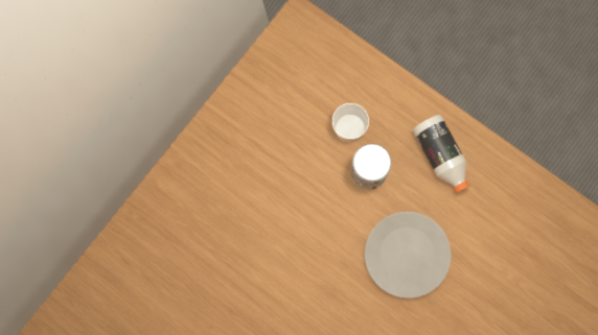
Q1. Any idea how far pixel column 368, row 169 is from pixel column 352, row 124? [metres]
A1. 0.161

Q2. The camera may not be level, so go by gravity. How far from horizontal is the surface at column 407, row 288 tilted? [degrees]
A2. 24

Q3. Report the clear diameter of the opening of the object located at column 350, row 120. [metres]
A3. 0.072

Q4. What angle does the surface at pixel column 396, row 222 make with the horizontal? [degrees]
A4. 24

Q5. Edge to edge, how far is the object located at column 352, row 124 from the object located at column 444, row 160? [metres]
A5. 0.093

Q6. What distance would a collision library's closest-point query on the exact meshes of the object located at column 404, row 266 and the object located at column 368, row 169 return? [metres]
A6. 0.063

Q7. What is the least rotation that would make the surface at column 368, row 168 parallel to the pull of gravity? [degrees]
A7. 90

